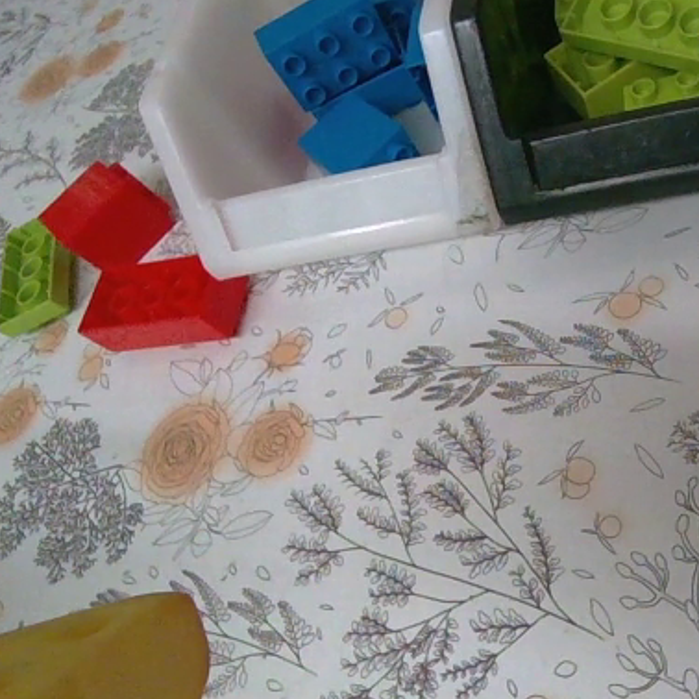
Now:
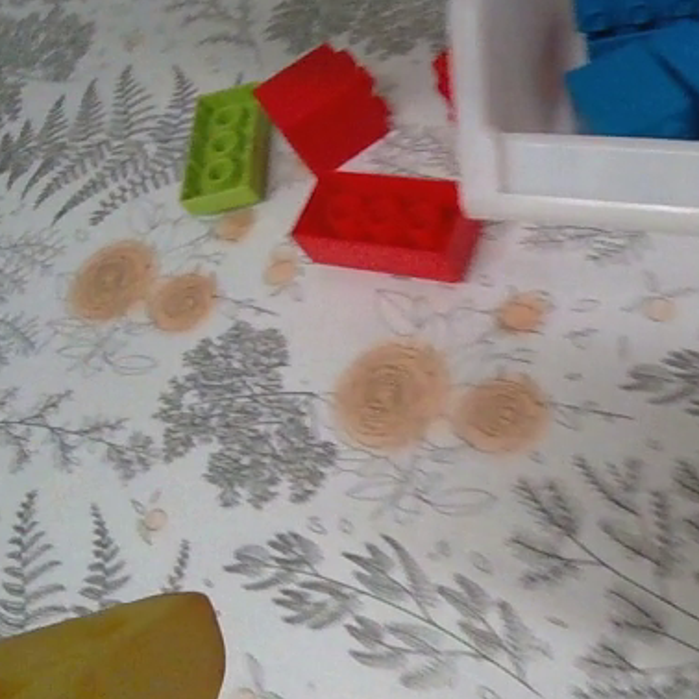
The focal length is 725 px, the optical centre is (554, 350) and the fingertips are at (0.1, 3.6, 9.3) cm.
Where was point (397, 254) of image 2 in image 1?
[169, 325]
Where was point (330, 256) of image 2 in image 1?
[121, 342]
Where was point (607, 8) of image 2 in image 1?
[319, 81]
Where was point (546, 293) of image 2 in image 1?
[305, 328]
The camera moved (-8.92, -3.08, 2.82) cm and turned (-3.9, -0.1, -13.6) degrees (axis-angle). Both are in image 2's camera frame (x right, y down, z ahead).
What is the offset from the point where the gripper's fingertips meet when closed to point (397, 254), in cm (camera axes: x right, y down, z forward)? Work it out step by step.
In image 1: (169, 325)
Lens distortion: small
Corrected for the turn = (169, 325) rotated by (3.9, 0.1, 13.6) degrees = (190, 185)
Shift in x = 190 - 397 = -207 px
Pixels from centre = 190 - 554 = -364 px
Depth = (focal length * move right - pixels from centre * move ahead) / shift = (725 * (-8.92) - (-364) * 2.82) / (-207) = (-6467 - (-1026.48)) / (-207) = -5440.52 / (-207) = 26.3 cm
Right of the camera = (x - centre x) * depth / focal length = (397 - 554) * 26.3 / 725 = -5.7 cm
Down from the camera = (y - centre y) * depth / focal length = (254 - 350) * 26.3 / 725 = -3.5 cm
Offset = (right, down, depth) - fingertips = (-5.7, -3.5, 26.3) - (0.1, 3.6, 9.3) = (-5.8, -7.1, 17.0) cm
Between the fingers? no
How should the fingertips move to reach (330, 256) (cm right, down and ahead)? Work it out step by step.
In image 1: (121, 342)
Lens distortion: small
Corrected for the turn = (121, 342) rotated by (3.9, 0.1, 13.6) degrees = (139, 191)
Shift in x = 139 - 330 = -191 px
Pixels from centre = 139 - 554 = -415 px
Depth = (focal length * move right - pixels from centre * move ahead) / shift = (725 * (-8.92) - (-415) * 2.82) / (-191) = (-6467 - (-1170.3)) / (-191) = -5296.7 / (-191) = 27.7 cm
Right of the camera = (x - centre x) * depth / focal length = (330 - 554) * 27.7 / 725 = -8.6 cm
Down from the camera = (y - centre y) * depth / focal length = (256 - 350) * 27.7 / 725 = -3.6 cm
Offset = (right, down, depth) - fingertips = (-8.6, -3.6, 27.7) - (0.1, 3.6, 9.3) = (-8.7, -7.2, 18.4) cm
Between the fingers? no
